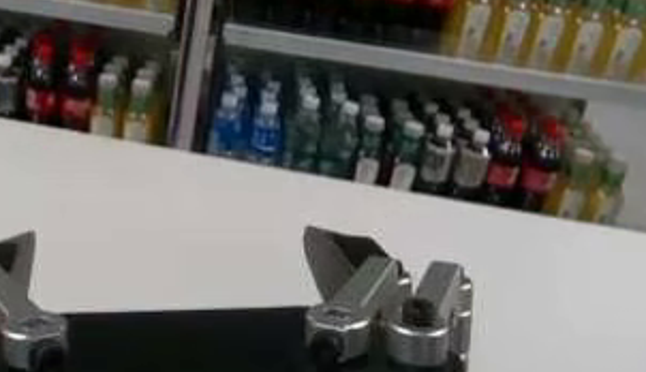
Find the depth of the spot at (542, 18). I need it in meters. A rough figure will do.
about 1.4 m
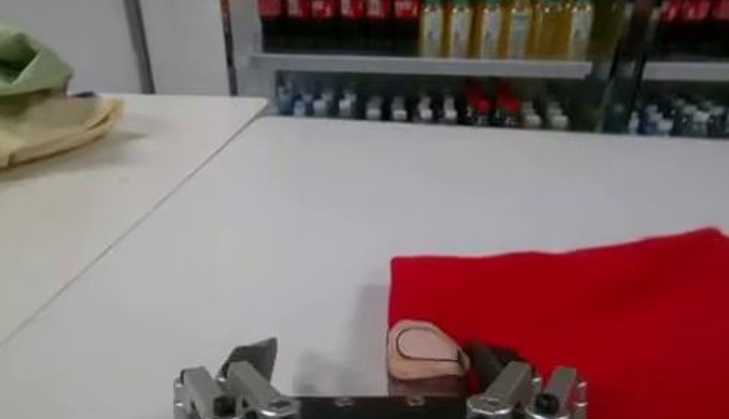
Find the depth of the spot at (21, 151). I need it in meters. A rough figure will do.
about 0.4 m
